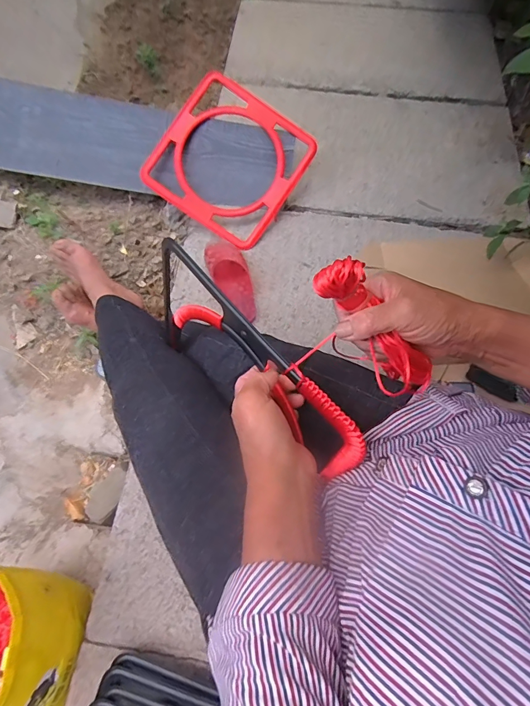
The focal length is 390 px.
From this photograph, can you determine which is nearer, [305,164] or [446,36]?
[305,164]

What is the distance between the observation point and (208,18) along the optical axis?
1394 mm

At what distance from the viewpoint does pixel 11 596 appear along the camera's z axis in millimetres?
538

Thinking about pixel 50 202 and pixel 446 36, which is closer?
pixel 50 202

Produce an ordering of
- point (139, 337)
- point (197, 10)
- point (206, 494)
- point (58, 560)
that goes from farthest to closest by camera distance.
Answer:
1. point (197, 10)
2. point (58, 560)
3. point (139, 337)
4. point (206, 494)

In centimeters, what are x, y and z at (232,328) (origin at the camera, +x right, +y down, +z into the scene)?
(-3.4, -2.6, 41.6)

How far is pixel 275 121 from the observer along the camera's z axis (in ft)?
3.120

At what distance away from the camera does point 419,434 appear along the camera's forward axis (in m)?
0.370

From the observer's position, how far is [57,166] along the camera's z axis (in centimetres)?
95.7

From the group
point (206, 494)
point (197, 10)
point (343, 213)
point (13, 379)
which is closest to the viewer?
point (206, 494)

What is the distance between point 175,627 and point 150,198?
38.16 inches

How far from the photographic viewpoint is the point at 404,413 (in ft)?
1.266

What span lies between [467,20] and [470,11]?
4.0 cm

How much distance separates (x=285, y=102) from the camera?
1.157m

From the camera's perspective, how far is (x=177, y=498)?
15.40 inches

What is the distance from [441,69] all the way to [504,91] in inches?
7.72

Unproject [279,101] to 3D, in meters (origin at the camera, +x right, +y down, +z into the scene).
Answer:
(0.043, -0.757, 1.165)

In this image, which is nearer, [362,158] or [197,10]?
[362,158]

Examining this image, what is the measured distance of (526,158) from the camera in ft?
3.495

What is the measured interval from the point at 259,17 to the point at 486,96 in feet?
2.515

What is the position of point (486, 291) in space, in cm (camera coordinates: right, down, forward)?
(52.5, -14.6, 92.0)

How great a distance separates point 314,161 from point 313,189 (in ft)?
0.284

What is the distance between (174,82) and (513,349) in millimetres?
1383
